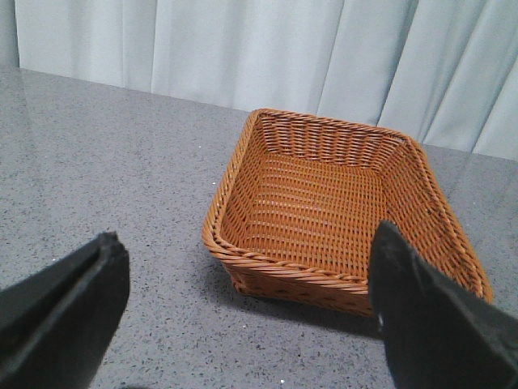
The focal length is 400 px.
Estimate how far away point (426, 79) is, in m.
0.68
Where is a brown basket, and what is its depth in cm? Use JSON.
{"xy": [310, 184], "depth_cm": 53.6}
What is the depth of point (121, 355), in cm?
29.7
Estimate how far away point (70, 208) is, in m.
0.43
